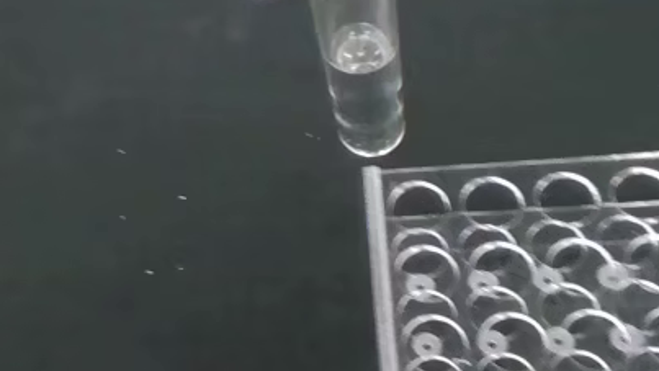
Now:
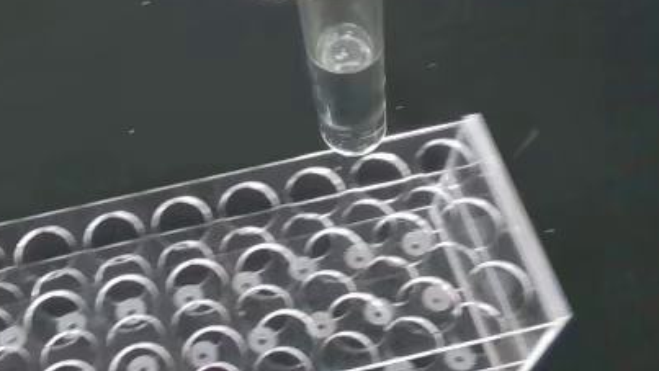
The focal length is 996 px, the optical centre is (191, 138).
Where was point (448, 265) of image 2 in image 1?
out of view
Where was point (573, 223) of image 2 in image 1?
out of view
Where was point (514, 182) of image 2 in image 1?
out of view
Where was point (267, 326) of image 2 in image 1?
out of view
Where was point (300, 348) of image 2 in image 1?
out of view
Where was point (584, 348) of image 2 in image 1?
out of view
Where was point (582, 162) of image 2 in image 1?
out of view
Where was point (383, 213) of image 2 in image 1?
out of view
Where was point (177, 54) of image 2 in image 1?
out of view
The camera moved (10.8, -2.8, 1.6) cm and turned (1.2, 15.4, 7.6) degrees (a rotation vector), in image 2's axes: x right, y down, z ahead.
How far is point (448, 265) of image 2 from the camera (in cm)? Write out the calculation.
In image 1: out of view, so can't triangulate
Estimated depth: about 41.0 cm
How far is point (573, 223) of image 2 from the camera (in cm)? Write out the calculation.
In image 1: out of view, so can't triangulate
Estimated depth: about 42.3 cm
